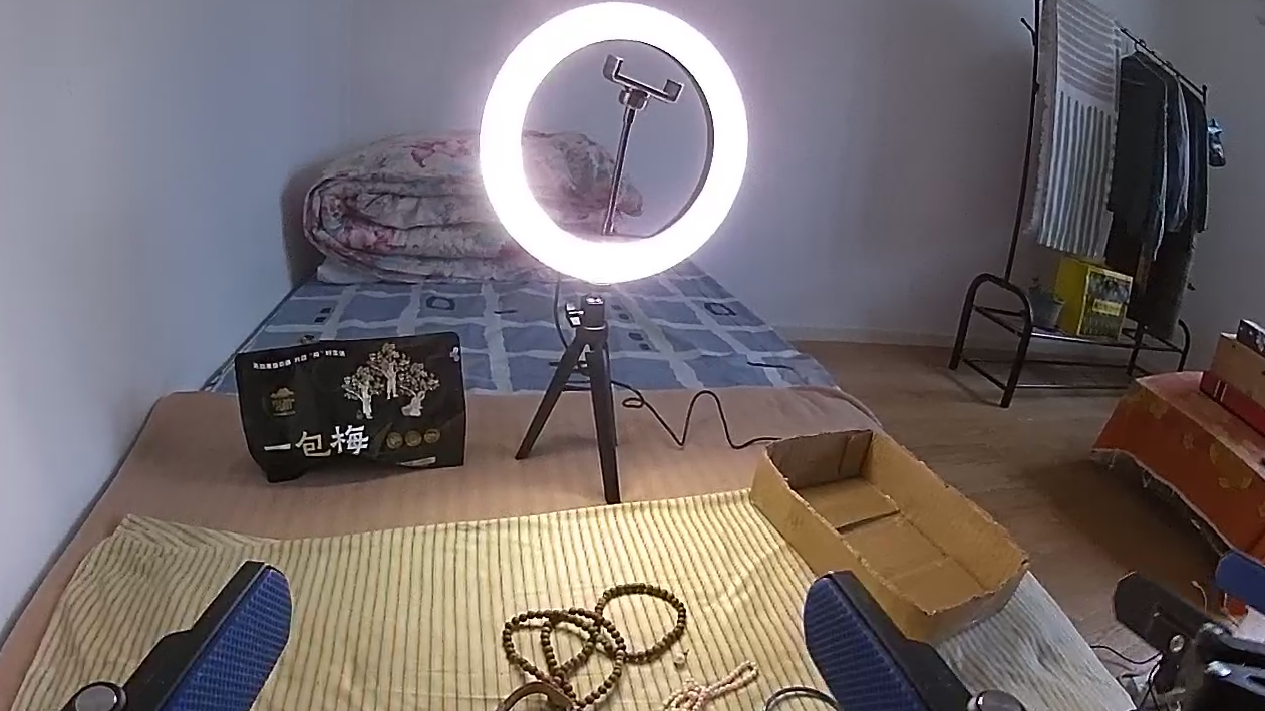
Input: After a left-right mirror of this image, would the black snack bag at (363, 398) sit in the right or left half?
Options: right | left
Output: right
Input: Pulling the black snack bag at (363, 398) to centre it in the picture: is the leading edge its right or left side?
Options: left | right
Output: right
